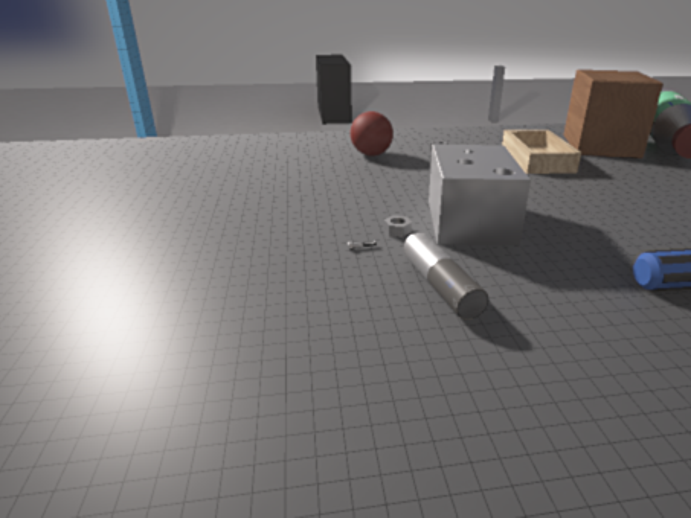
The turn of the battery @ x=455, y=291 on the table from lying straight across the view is 72 degrees.
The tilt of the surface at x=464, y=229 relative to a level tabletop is 90 degrees.
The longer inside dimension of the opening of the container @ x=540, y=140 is 70 mm.
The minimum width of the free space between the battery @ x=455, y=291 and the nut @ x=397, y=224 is 28 mm.
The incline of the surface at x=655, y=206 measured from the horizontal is 0 degrees.
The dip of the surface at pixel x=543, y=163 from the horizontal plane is 90 degrees.
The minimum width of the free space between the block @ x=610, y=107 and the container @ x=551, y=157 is 22 mm.
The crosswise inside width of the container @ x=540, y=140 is 38 mm.
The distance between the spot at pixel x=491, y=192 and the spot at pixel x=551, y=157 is 166 mm.
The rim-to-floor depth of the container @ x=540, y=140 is 15 mm.
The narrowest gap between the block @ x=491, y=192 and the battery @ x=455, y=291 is 18 mm.
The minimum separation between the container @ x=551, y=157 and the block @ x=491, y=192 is 79 mm.
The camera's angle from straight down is 60 degrees.
